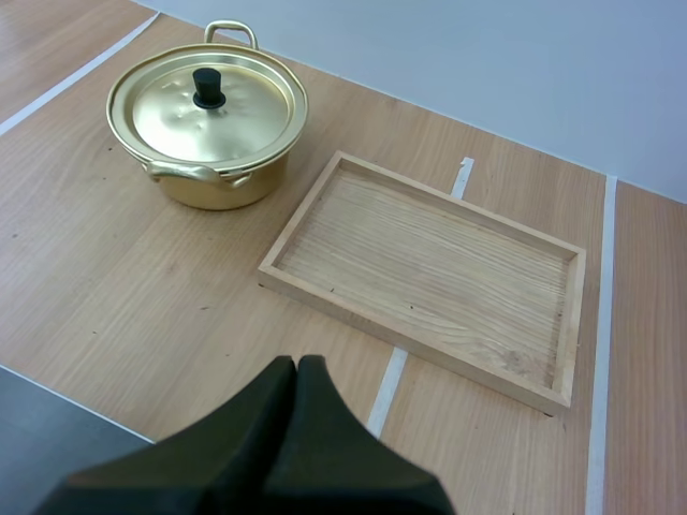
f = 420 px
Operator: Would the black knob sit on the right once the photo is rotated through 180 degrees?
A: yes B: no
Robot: A
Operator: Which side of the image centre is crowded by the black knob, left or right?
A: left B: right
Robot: A
